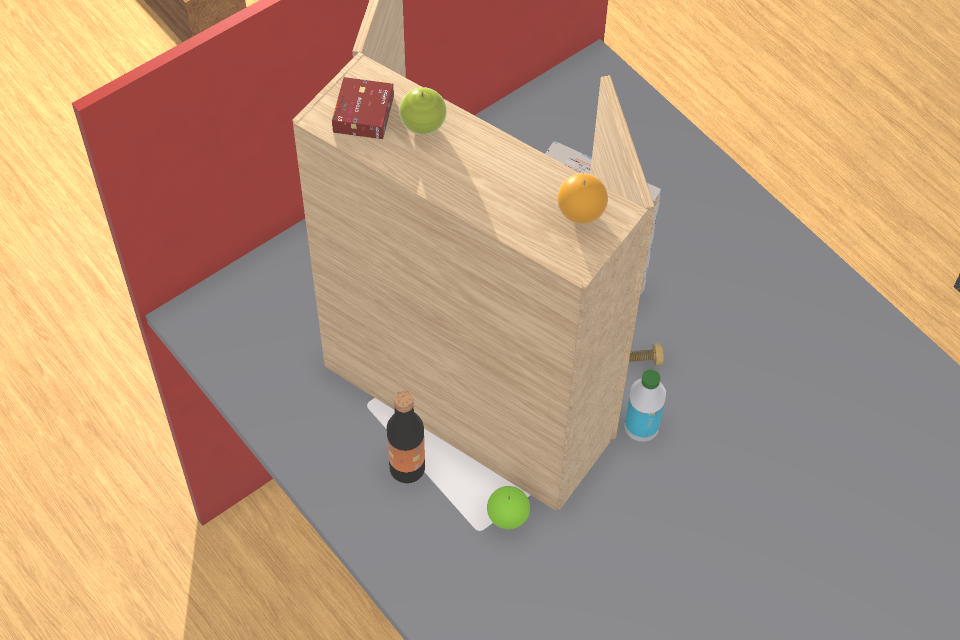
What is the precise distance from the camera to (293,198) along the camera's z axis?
9.777 ft

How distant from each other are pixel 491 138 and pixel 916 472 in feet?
3.278

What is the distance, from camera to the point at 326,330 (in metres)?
2.764

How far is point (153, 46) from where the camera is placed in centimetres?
439.4

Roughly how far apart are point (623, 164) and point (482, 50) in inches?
31.27

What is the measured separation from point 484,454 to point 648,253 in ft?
1.499

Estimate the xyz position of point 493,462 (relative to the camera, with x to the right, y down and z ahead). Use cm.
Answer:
(2.2, 23.7, 274.5)

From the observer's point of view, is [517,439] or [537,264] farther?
[517,439]

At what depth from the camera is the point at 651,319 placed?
9.645 ft

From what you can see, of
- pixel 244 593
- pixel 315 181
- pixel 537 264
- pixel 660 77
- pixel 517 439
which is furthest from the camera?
pixel 660 77

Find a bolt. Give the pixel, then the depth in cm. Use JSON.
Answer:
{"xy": [649, 354], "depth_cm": 286.8}

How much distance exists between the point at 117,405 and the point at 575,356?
1772 mm

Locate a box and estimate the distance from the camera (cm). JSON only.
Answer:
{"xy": [363, 108], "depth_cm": 230.0}

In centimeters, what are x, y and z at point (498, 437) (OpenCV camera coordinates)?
(3.0, 18.9, 266.3)

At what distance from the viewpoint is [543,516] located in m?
2.729

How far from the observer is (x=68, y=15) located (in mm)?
4449

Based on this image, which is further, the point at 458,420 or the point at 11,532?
the point at 11,532

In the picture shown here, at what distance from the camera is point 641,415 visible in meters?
2.734

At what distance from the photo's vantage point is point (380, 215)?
2362 mm
